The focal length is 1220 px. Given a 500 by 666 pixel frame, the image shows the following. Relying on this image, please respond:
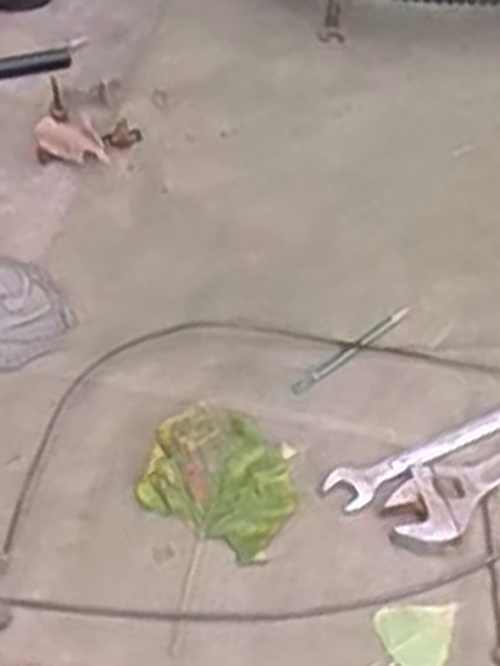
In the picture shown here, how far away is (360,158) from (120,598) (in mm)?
556

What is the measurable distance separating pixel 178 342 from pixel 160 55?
42.6 cm

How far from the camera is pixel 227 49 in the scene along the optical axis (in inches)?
53.28

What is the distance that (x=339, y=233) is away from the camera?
1185mm

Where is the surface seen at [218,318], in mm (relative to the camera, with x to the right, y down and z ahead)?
(-28, -13, 1091)

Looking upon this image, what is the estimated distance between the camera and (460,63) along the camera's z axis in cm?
136.7

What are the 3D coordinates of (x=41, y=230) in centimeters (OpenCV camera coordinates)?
(-20.2, -9.9, 117.4)

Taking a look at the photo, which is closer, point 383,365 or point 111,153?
point 383,365

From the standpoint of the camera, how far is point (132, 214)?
1185 millimetres

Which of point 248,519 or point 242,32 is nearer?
point 248,519

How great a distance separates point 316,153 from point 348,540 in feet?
1.525

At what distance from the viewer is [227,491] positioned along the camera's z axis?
38.22 inches

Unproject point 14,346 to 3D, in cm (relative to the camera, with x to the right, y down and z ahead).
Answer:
(-20.5, 1.1, 105.6)

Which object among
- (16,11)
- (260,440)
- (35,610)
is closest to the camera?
(35,610)

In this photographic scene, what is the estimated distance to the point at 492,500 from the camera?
0.981 metres

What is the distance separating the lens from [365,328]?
1.106 metres

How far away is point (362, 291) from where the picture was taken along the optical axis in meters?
1.132

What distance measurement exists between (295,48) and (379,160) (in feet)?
0.649

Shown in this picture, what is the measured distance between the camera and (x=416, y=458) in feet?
3.319

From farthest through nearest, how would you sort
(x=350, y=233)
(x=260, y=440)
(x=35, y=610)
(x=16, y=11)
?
1. (x=16, y=11)
2. (x=350, y=233)
3. (x=260, y=440)
4. (x=35, y=610)

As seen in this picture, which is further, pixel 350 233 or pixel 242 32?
pixel 242 32

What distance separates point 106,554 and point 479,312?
0.424m

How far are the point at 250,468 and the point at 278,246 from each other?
0.854 feet
